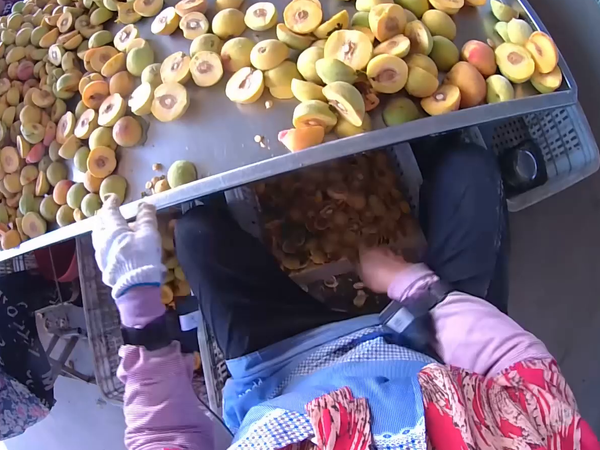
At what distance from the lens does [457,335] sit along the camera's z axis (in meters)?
0.320

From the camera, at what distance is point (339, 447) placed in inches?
7.15

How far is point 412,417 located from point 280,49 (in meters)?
0.481

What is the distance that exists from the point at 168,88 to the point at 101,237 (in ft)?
0.905

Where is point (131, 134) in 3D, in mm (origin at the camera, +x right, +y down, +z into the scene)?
(-291, -162, 470)

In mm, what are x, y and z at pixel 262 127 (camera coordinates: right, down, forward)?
(-53, -148, 451)

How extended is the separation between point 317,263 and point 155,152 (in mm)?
374

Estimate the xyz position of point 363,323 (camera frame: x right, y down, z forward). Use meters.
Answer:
(0.083, 0.122, 0.373)

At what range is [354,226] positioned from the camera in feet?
2.043

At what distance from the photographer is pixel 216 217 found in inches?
19.34

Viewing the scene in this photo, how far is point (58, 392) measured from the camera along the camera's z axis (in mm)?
962

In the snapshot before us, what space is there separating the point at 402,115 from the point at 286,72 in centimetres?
17.8

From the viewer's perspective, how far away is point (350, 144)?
1.236 feet

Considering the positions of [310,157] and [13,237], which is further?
[13,237]

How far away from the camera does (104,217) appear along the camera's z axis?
0.342m

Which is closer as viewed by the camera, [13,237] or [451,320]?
[451,320]

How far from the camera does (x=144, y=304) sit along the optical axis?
0.971 ft

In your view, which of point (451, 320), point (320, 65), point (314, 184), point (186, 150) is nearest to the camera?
point (451, 320)

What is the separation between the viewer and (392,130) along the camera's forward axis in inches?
14.04

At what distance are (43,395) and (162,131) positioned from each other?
915 millimetres

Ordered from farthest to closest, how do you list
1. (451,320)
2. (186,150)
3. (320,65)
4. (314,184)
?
1. (314,184)
2. (186,150)
3. (320,65)
4. (451,320)

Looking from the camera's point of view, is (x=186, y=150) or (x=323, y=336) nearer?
(x=323, y=336)

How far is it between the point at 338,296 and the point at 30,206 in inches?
30.76
